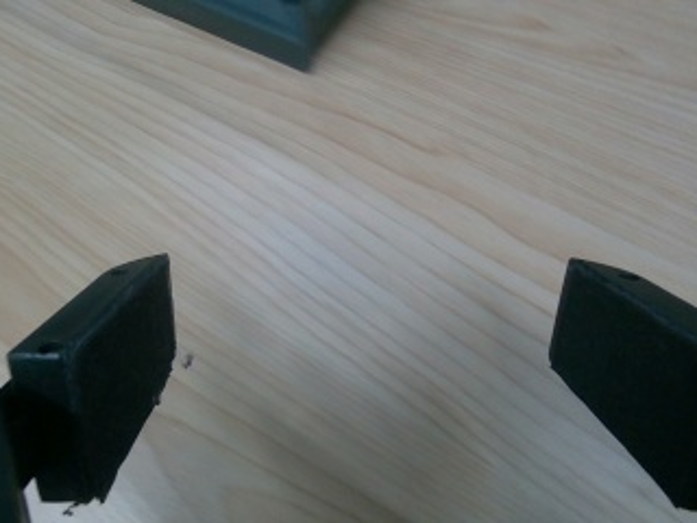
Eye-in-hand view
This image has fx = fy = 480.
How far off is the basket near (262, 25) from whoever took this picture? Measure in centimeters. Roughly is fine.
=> 19
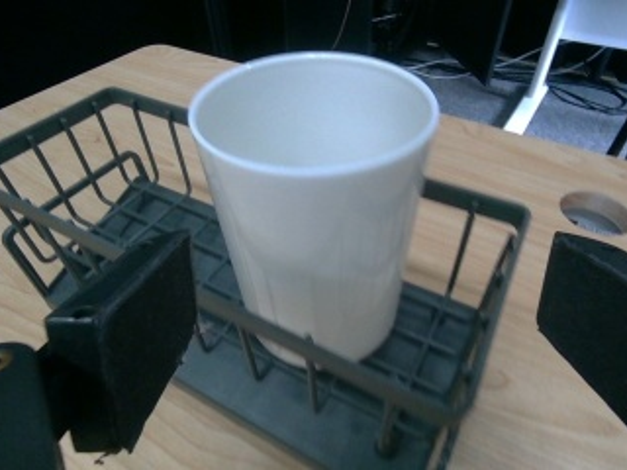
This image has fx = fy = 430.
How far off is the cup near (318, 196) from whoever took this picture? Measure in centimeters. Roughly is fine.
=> 11
